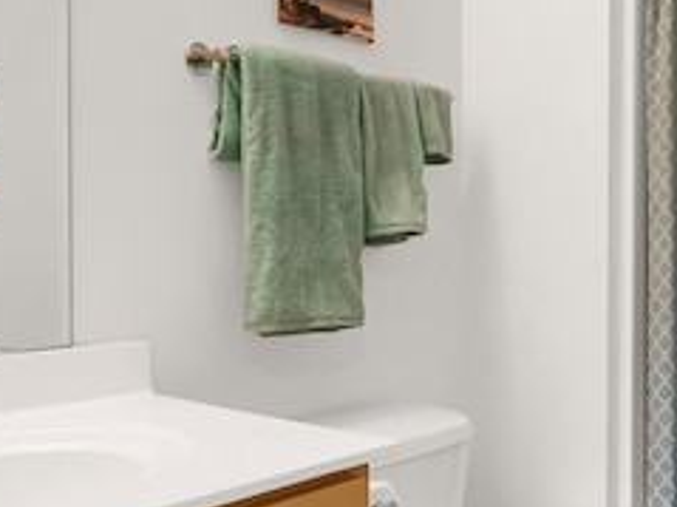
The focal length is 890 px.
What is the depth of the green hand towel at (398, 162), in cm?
167.4
